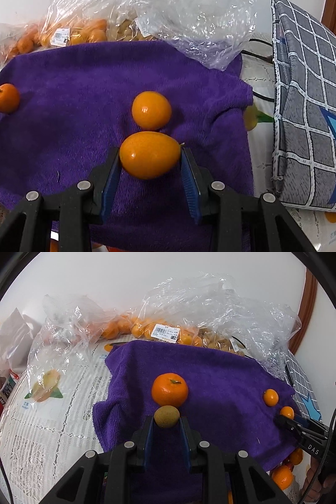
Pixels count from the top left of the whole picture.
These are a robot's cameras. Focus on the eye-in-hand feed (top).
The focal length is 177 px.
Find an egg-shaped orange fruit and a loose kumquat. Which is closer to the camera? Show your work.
Egg-shaped orange fruit: pixel (149, 155), depth: about 10.1 cm
Loose kumquat: pixel (152, 109), depth: about 14.3 cm
Compare the depths: 10.1 < 14.3
Closer: egg-shaped orange fruit
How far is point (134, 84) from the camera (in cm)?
20.1
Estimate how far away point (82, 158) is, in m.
0.143
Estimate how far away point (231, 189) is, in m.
0.071
